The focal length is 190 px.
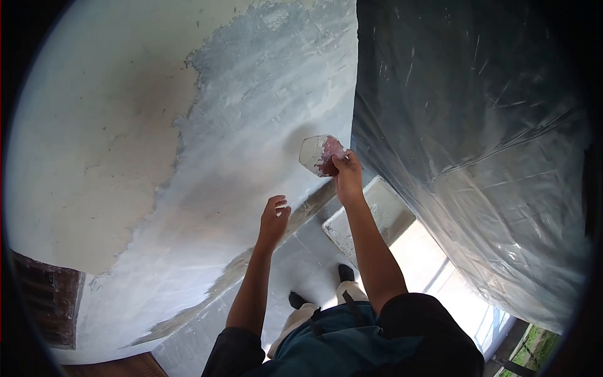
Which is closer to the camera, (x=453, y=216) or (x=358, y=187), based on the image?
(x=358, y=187)

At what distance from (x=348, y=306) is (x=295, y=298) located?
78.4cm

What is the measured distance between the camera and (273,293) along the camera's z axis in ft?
4.04

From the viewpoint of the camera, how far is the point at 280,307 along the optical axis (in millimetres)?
1177

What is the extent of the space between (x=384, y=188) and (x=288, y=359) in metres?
0.77

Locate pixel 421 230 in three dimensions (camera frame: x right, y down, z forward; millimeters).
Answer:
(933, 288, 1260)

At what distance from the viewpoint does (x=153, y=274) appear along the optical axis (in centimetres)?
43.9

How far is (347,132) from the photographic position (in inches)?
27.87

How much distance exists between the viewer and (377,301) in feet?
1.07

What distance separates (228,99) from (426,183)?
84.7 cm

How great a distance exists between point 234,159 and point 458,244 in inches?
47.35

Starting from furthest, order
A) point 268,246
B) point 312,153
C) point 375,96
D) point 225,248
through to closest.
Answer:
point 225,248, point 375,96, point 312,153, point 268,246

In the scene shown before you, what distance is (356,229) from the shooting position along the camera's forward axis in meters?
0.39

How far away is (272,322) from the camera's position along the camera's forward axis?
114.3 centimetres

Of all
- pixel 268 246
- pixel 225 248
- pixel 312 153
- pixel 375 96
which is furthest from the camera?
pixel 225 248

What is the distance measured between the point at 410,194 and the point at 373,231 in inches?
31.24

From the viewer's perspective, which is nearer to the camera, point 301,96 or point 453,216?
point 301,96

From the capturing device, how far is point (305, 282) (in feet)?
3.94

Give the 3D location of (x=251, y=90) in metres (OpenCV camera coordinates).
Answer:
(-0.087, -0.181, 0.298)

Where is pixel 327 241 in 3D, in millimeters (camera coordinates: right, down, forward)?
(175, 323, 1261)

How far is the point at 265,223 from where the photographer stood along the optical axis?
1.380 ft

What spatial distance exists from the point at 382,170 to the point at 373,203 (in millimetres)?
325

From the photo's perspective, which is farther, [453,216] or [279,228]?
[453,216]
